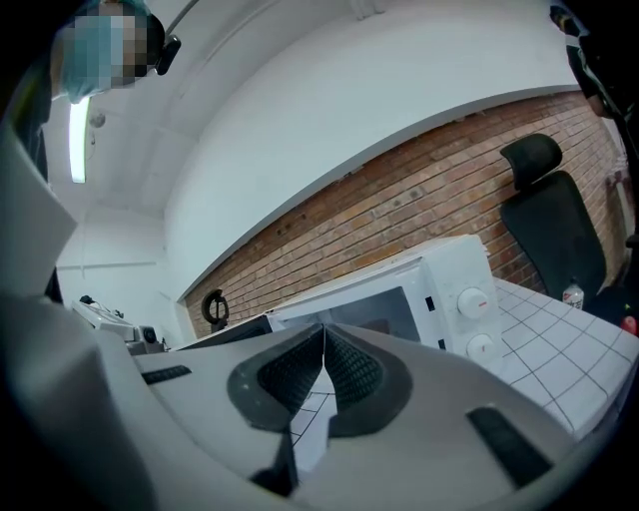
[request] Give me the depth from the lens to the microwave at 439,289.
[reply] Somewhere near 0.164 m.
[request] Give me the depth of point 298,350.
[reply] Somewhere near 0.072 m.
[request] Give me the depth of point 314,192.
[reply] Somewhere near 0.721 m.
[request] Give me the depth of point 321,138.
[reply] Somewhere near 0.603 m.
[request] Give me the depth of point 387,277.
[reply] Somewhere near 0.223 m.
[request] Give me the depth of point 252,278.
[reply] Somewhere near 1.037 m.
